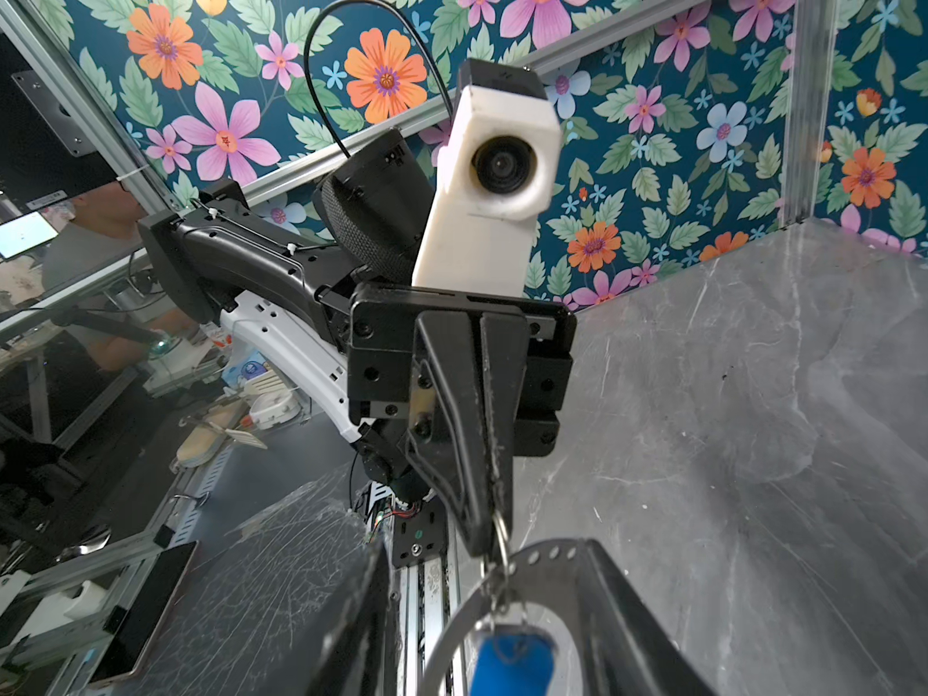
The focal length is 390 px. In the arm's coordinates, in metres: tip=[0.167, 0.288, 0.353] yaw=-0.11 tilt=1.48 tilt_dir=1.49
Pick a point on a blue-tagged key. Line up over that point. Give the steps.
Blue-tagged key: pixel (517, 651)
Spot straight below the gripper: below the picture
Error right in the picture: about 0.012 m
Error up in the picture: about -0.025 m (as if seen from straight overhead; perspective puts the point's pixel above the landing spot)
Picture right, in the arm's axes = (cos(yaw), sin(yaw)) = (cos(-0.11), sin(-0.11)) = (0.994, -0.110)
Picture up, in the arm's axes = (-sin(yaw), cos(yaw)) = (0.110, 0.994)
Move = error right * picture right + error up * picture up = 0.012 * (0.994, -0.110) + (-0.025) * (0.110, 0.994) = (0.009, -0.026) m
New position = tip + move = (0.167, 0.288) + (0.009, -0.026) = (0.176, 0.262) m
Distance to move = sqrt(0.009^2 + (-0.026)^2) = 0.028 m
Lined up to begin with (within 0.02 m)? 0.028 >= 0.02, so no
